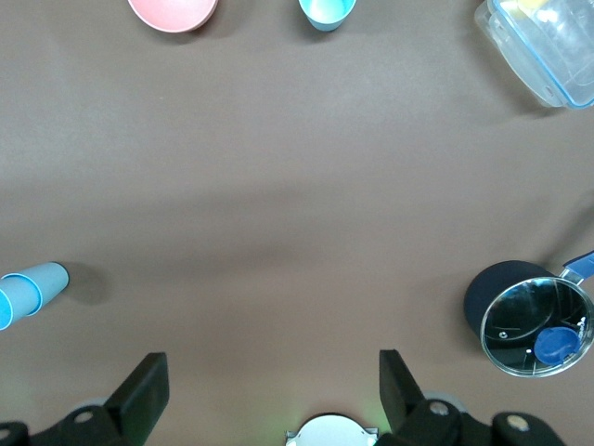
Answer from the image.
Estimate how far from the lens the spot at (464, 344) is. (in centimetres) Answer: It's roughly 64.6 centimetres from the lens.
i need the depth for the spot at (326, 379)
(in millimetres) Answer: Around 684 millimetres.
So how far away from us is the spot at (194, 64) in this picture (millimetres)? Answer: Roughly 553 millimetres.
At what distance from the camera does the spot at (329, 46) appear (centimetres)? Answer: 53.5 centimetres.
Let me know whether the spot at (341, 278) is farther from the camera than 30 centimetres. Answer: yes
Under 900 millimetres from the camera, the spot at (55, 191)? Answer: yes
